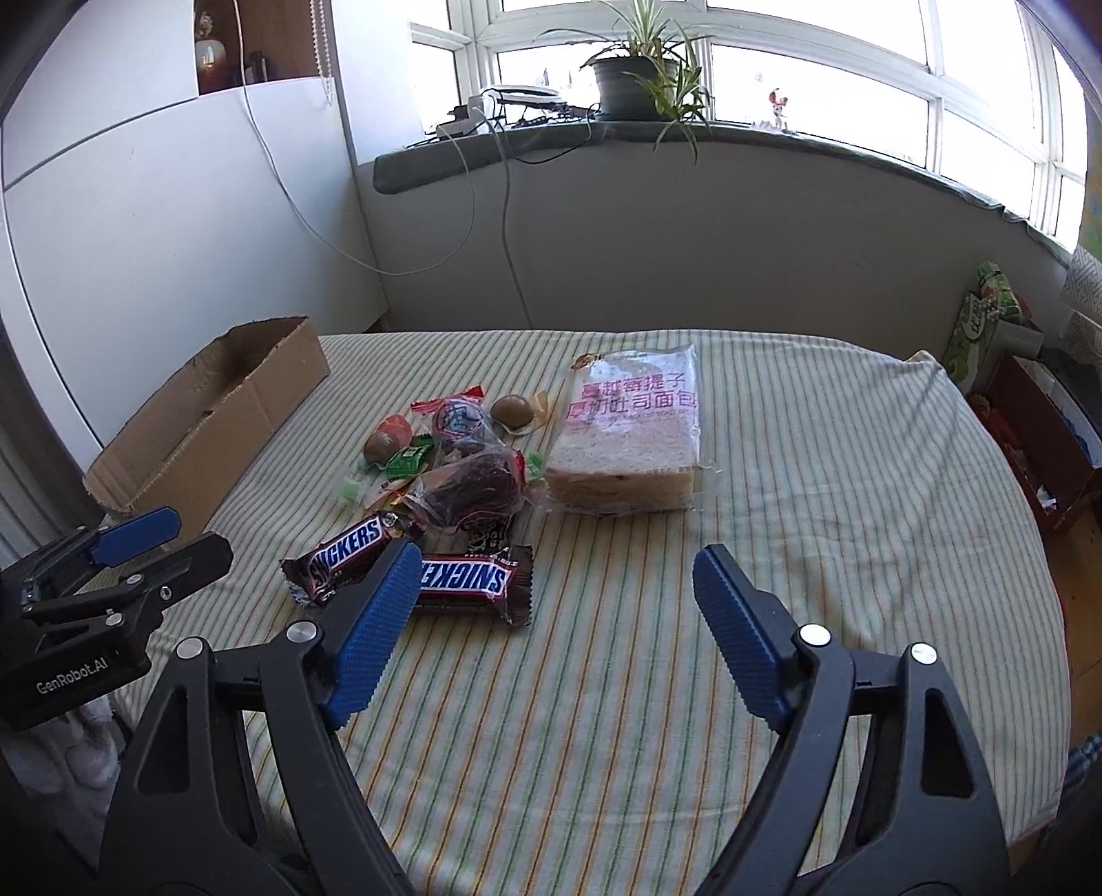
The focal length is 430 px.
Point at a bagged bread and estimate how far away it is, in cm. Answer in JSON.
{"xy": [625, 452], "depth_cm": 21.7}
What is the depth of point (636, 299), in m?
0.683
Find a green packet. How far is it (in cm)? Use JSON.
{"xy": [407, 462], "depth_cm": 26.3}
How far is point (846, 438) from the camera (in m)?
0.244
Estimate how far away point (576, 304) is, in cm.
71.3
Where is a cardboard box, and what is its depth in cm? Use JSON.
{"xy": [212, 421], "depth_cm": 24.1}
